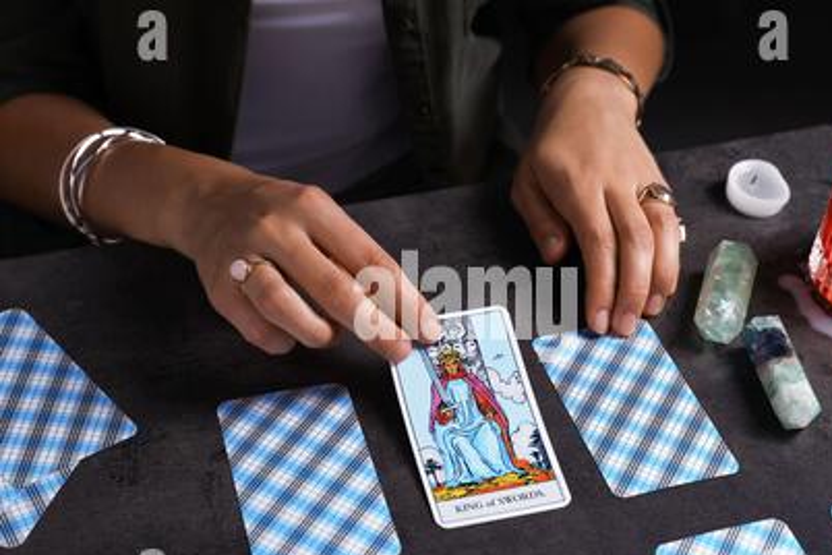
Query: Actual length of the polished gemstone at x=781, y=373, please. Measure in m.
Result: Approximately 0.062 m.
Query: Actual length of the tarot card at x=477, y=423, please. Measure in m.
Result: Approximately 0.108 m.
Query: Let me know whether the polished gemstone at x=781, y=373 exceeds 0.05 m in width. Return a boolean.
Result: False
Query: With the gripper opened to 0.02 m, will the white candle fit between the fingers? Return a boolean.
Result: False
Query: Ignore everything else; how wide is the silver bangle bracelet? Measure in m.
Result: Approximately 0.063 m.
